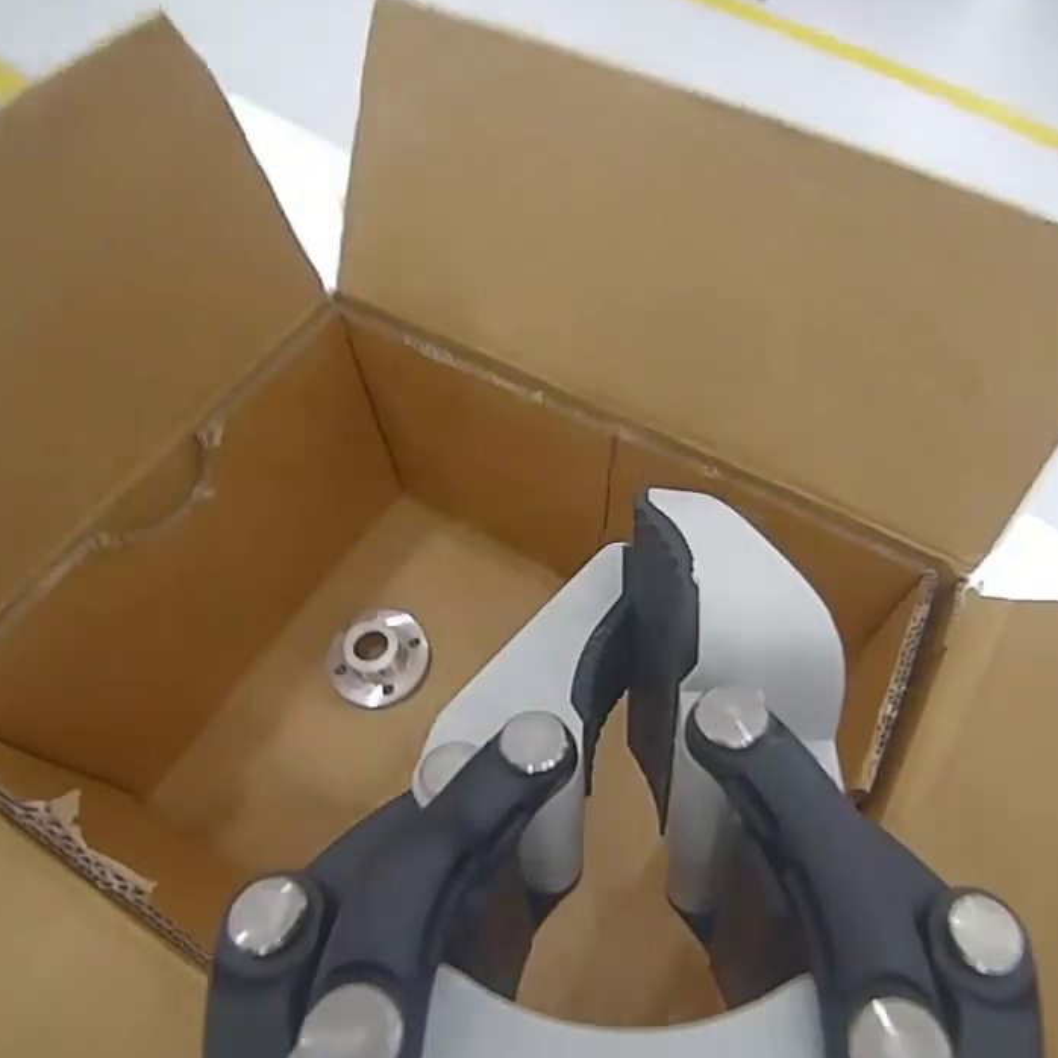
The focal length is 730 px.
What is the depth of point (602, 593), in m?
0.12
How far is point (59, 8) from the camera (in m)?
1.83
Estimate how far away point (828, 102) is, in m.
1.82
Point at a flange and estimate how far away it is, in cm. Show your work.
Position in the image: (381, 660)
Opposite edges: (342, 698), (418, 622)
Apparent size = √((418 − 342)² + (698 − 622)²) = 107 px
Real size ≈ 5.6 cm
Depth = focal length × real size / apparent size = 730 × 5.6 / 107 = 38.2 cm
